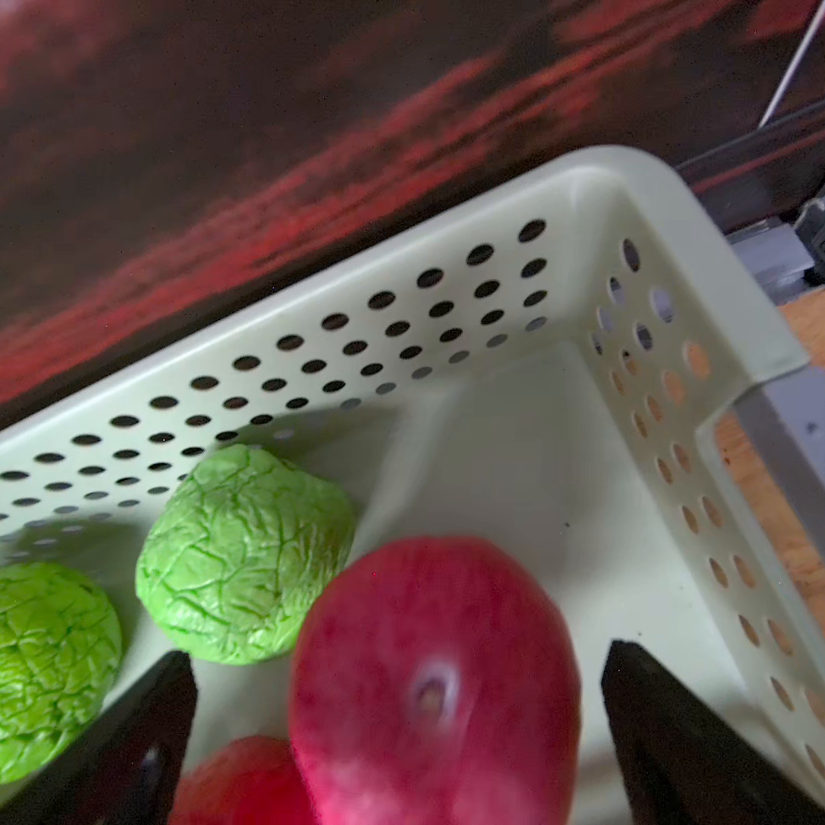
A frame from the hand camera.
Query: How far across, left or right, is the red apple located at (435, 677) from the jaws (cm)? Leave out the unit. Positive means right.
Result: +0.8
